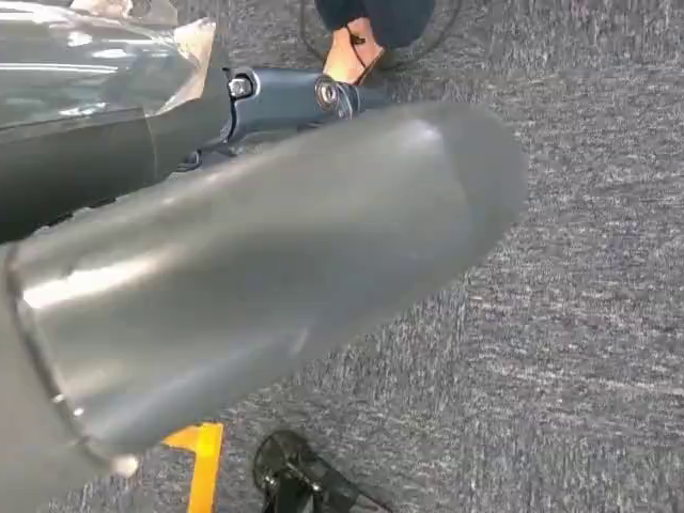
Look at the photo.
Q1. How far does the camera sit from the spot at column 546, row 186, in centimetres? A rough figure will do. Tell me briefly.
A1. 66 centimeters from the camera.

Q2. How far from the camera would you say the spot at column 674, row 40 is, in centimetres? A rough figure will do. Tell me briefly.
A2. Close to 65 centimeters.

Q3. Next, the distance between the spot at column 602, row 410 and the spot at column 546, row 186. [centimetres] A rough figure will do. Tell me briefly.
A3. Around 31 centimeters, point to point.

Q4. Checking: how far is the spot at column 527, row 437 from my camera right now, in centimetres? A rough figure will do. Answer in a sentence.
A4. I'd estimate 61 centimeters.

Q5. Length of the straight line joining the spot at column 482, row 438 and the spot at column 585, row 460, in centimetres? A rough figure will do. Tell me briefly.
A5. About 12 centimeters.

